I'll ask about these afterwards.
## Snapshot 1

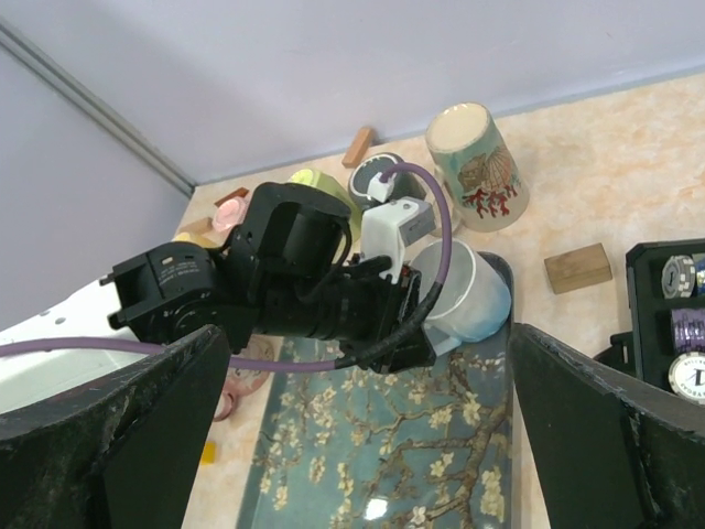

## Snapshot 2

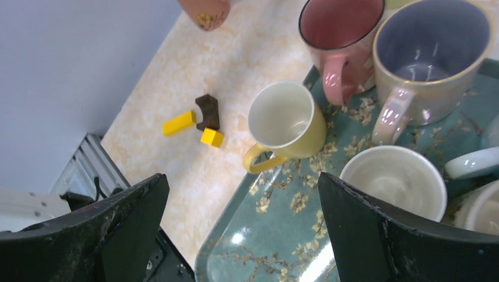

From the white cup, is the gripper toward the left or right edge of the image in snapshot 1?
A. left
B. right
A
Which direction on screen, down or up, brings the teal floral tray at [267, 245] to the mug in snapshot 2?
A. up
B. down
A
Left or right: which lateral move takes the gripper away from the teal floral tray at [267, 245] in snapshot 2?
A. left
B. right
A
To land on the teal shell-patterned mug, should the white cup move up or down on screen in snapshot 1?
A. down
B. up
B
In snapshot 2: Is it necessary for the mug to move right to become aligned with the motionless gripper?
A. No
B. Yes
A
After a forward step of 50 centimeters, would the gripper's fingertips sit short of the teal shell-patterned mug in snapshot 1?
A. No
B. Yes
A
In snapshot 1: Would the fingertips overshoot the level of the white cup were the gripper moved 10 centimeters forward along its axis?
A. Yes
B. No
B
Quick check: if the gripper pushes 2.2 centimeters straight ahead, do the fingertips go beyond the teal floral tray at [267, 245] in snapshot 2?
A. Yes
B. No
B
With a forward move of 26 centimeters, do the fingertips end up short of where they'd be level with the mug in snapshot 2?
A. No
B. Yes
A
